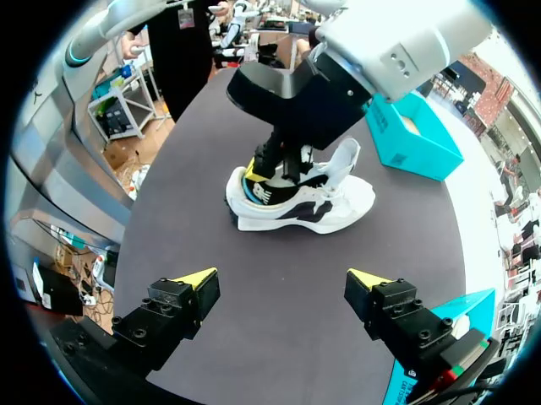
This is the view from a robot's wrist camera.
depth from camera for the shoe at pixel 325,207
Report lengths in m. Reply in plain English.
It's 0.296 m away.
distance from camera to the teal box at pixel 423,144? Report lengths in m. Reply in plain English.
I'd say 0.336 m.
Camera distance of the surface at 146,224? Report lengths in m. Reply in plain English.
0.313 m, roughly.
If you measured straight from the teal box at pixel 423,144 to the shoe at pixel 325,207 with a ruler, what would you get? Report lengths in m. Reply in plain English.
0.341 m
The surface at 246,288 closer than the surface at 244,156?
Yes.
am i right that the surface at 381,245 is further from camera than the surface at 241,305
Yes.
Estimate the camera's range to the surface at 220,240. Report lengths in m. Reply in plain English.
Approximately 0.320 m.
